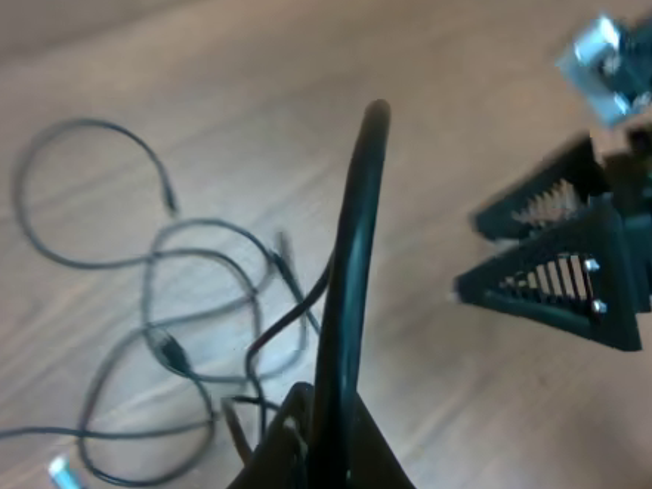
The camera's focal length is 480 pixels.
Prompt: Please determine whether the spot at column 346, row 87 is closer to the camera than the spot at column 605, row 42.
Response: no

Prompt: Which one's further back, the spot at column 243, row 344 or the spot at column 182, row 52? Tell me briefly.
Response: Looks like the spot at column 182, row 52.

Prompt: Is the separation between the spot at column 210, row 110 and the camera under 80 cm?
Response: yes

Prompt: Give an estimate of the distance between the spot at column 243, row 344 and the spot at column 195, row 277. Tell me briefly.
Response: Around 8.2 cm, point to point.

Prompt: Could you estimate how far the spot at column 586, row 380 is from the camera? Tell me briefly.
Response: 52.3 cm.

